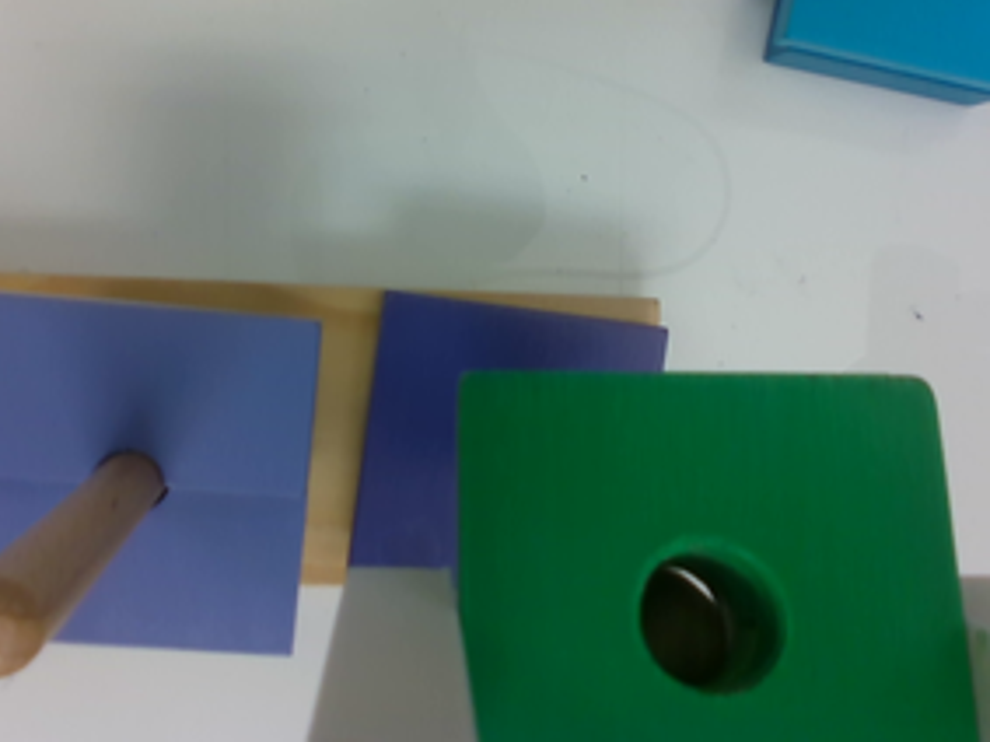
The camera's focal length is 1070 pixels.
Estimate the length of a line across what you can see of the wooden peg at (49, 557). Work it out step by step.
Real span ≈ 1.3 cm
Edge pixels: (25, 533), (85, 592)
Span in pixels = √((85 - 25)² + (592 - 533)²) = 84 px
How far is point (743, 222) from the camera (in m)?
0.332
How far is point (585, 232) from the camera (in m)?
0.328
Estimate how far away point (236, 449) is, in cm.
23.5
